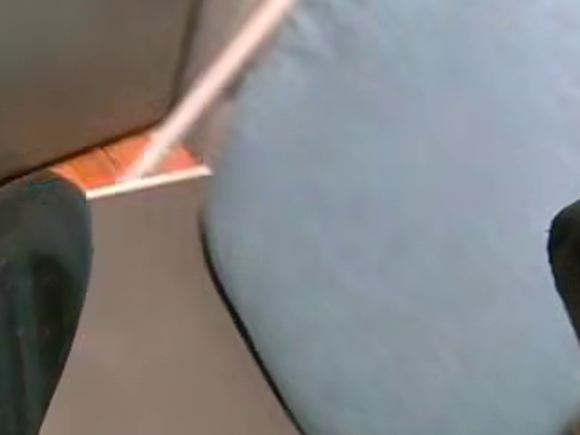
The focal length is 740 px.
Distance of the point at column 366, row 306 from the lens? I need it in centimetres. The depth is 43.3 centimeters.
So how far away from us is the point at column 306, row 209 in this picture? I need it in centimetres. Its depth is about 46.2 centimeters.
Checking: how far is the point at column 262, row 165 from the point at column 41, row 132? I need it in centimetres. That's roughly 41.9 centimeters.
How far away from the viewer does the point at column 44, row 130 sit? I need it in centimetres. Close to 81.3 centimeters.
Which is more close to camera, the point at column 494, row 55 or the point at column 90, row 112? Closer: the point at column 494, row 55
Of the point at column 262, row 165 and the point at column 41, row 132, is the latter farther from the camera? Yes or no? Yes
